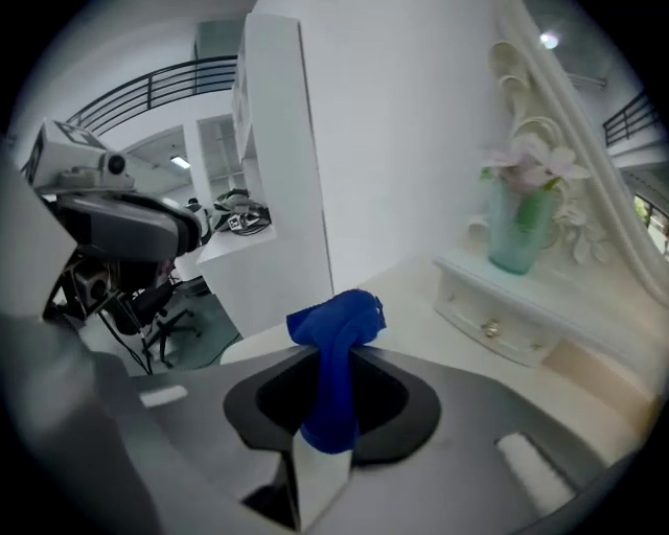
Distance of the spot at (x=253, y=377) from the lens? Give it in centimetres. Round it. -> Around 6 cm
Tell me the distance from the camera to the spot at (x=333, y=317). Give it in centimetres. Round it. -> Around 11 cm
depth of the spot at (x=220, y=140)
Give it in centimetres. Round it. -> Around 233 cm
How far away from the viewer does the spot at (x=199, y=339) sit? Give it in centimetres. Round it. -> Around 103 cm
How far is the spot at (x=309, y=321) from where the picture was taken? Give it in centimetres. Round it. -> Around 11 cm
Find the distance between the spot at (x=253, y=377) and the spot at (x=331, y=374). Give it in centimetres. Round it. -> Around 5 cm
